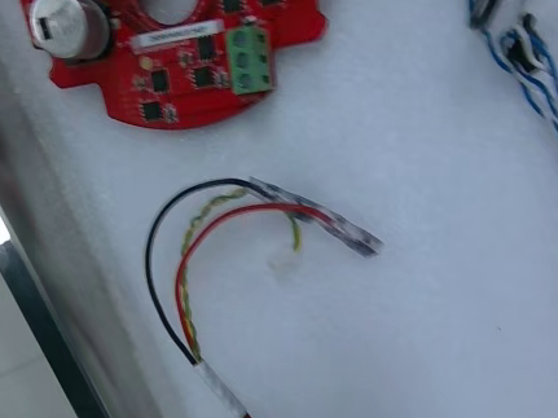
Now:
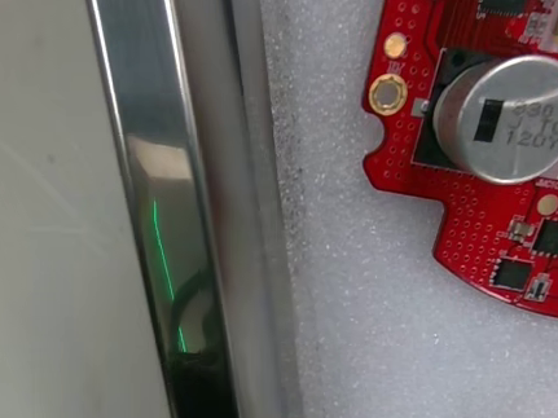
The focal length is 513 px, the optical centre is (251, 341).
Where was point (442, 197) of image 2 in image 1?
[93, 80]
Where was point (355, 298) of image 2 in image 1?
[85, 157]
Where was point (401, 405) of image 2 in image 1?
[136, 214]
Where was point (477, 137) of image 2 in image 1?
[46, 38]
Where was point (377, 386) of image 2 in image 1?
[118, 207]
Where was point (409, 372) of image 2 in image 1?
[131, 191]
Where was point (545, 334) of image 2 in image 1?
[193, 141]
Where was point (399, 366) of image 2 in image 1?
[125, 190]
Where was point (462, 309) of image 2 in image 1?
[142, 143]
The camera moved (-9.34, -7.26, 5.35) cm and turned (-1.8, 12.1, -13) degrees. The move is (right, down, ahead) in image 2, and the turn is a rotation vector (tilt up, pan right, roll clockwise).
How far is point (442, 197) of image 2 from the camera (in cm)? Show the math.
Match in image 1: (93, 80)
Lens distortion: small
With the camera's turn undone = (93, 80) rotated by (1.8, -12.1, 13) degrees = (35, -8)
Parallax in x = 35 - 442 = -407 px
Pixels from centre = 35 - 251 = -216 px
Depth = (focal length * move right - pixels from centre * move ahead) / parallax = (513 * (-9.34) - (-216) * 5.35) / (-407) = (-4791.42 - (-1155.6)) / (-407) = -3635.82 / (-407) = 8.9 cm
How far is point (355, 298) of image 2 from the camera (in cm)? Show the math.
Match in image 1: (85, 157)
Lens distortion: small
With the camera's turn undone = (85, 157) rotated by (1.8, -12.1, 13) degrees = (7, 72)
Parallax in x = 7 - 355 = -348 px
Pixels from centre = 7 - 251 = -244 px
Depth = (focal length * move right - pixels from centre * move ahead) / parallax = (513 * (-9.34) - (-244) * 5.35) / (-348) = (-4791.42 - (-1305.4)) / (-348) = -3486.02 / (-348) = 10.0 cm
